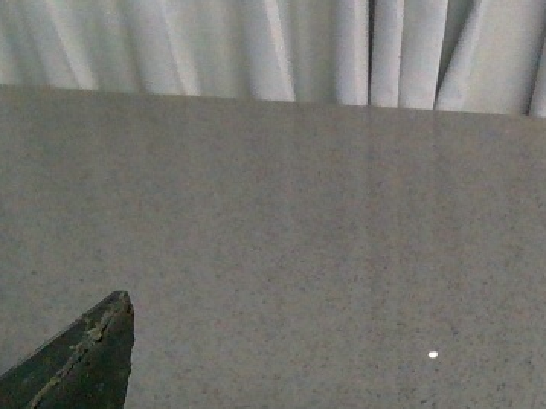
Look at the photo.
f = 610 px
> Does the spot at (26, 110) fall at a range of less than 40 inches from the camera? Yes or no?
yes
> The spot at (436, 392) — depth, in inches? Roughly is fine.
about 14 inches
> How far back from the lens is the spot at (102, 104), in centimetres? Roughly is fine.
about 73 centimetres
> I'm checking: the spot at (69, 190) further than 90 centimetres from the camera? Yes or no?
no
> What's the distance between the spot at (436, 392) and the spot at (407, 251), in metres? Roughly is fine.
about 0.13 metres
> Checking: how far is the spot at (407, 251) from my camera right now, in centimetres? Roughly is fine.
about 46 centimetres
